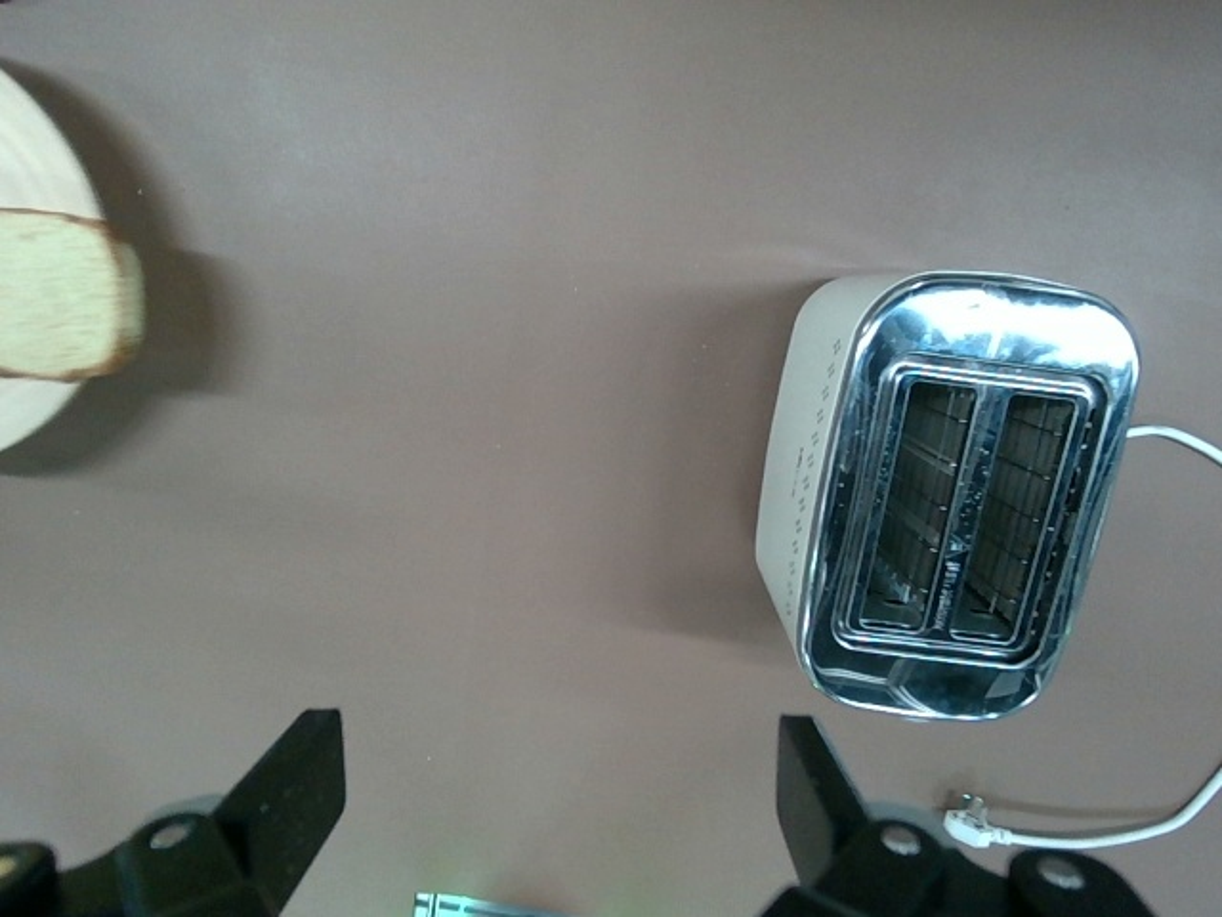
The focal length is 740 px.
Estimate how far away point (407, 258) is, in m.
0.551
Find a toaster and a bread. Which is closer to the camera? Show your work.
Toaster: at (957, 405), depth ≈ 40.7 cm
Bread: at (69, 277), depth ≈ 50.8 cm
Comparison: 40.7 < 50.8
Closer to the camera: toaster
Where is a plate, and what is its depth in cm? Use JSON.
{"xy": [44, 176], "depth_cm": 51.9}
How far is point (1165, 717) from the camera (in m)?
0.624
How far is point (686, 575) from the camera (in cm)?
60.4
